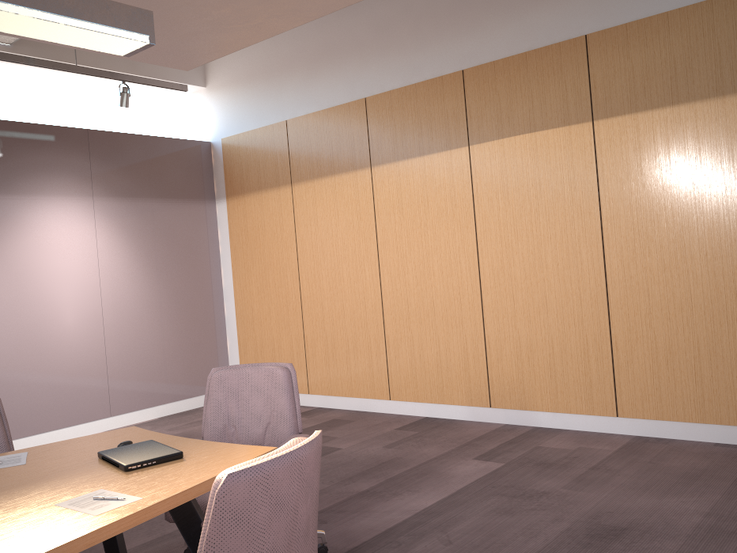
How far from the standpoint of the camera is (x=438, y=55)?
6167 mm

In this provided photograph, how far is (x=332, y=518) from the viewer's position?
159 inches

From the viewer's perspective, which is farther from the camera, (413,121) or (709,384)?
(413,121)

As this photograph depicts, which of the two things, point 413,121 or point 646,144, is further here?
point 413,121

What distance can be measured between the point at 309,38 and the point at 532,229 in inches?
124

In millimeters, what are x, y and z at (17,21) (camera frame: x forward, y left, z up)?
(2477, 1258, 913)

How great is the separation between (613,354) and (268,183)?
4.04m

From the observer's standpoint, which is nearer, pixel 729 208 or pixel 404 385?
pixel 729 208

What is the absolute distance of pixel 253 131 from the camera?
25.3ft

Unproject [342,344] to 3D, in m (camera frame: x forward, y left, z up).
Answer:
(7.08, 0.26, -0.69)

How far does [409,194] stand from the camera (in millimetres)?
6449

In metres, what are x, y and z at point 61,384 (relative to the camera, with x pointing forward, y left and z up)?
(6.65, 2.93, -1.03)

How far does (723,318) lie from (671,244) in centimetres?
61

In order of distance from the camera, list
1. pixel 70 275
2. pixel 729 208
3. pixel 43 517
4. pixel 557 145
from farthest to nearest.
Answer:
1. pixel 70 275
2. pixel 557 145
3. pixel 729 208
4. pixel 43 517

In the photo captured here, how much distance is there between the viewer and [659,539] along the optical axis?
11.2 ft

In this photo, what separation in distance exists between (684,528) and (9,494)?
3060 millimetres

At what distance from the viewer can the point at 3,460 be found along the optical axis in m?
2.85

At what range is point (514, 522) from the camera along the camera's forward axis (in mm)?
3767

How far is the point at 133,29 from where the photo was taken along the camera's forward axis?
277cm

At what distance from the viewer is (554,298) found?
562 cm

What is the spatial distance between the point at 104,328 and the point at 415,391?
3.18m

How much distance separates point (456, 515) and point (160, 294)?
468cm

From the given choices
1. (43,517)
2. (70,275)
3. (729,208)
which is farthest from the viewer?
(70,275)
